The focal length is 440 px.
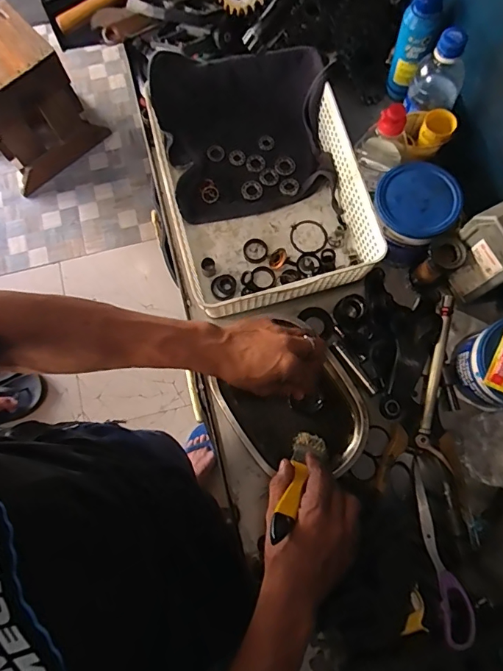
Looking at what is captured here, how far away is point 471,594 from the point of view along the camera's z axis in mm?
522

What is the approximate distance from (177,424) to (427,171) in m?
1.091

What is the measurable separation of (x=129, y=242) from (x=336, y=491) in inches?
51.37

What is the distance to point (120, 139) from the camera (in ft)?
5.386

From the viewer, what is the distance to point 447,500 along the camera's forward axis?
530mm

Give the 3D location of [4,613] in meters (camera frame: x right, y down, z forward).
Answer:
(-0.135, 0.151, 0.239)

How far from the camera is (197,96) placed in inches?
23.93

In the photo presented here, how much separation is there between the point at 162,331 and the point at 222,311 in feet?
0.452

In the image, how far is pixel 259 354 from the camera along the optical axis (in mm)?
477

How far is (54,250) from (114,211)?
25.0 cm

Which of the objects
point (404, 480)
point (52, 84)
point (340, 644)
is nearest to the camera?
point (340, 644)

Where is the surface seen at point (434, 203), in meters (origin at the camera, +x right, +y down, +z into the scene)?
(0.224, -0.162, 0.537)

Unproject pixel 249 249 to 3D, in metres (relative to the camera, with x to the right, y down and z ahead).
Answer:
(-0.003, -0.122, 0.618)

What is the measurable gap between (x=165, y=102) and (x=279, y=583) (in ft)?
1.967

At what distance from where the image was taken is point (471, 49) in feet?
1.751

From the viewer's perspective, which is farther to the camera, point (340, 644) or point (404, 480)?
point (404, 480)

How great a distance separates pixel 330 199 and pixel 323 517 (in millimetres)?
437

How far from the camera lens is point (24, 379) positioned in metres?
1.415

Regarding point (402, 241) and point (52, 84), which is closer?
point (402, 241)

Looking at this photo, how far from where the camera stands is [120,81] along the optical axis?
1686 millimetres

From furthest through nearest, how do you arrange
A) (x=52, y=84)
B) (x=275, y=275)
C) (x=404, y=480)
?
(x=52, y=84) → (x=275, y=275) → (x=404, y=480)

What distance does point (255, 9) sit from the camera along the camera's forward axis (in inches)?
17.57

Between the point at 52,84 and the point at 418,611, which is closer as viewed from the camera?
the point at 418,611
